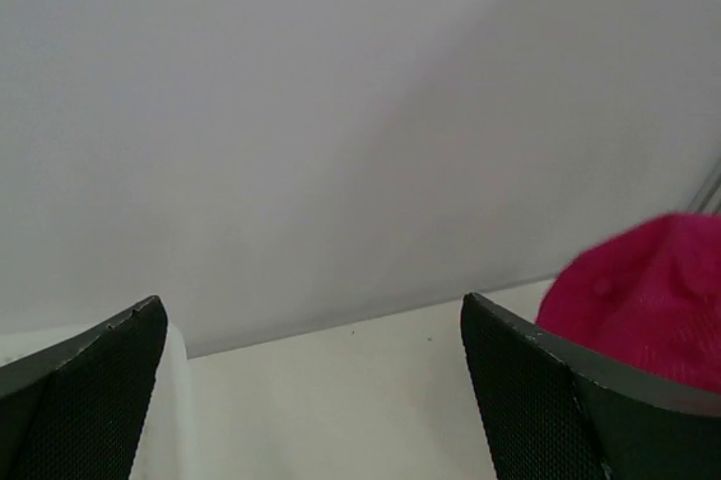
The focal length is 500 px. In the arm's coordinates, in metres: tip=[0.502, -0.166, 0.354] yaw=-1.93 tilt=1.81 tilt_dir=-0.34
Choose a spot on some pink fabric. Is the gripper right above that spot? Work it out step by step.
Pink fabric: pixel (663, 257)
Where the gripper would land: below the image
Offset right in the image ≈ 0.257 m
Offset up in the image ≈ 0.174 m
Image right, in the arm's axes = (cos(yaw), sin(yaw)) = (cos(-1.93), sin(-1.93)) = (-0.352, -0.936)
Image up, in the arm's axes = (-sin(yaw), cos(yaw)) = (0.936, -0.352)
Move = offset right × image right + offset up × image up = 0.257 × (-0.352, -0.936) + 0.174 × (0.936, -0.352) = (0.072, -0.302) m
Target = tip + move = (0.502, -0.166) + (0.072, -0.302) = (0.574, -0.468) m
Distance to move = √(0.072² + (-0.302)²) = 0.310 m
Lined up (within 0.02 m)? 0.310 ≥ 0.02, so no
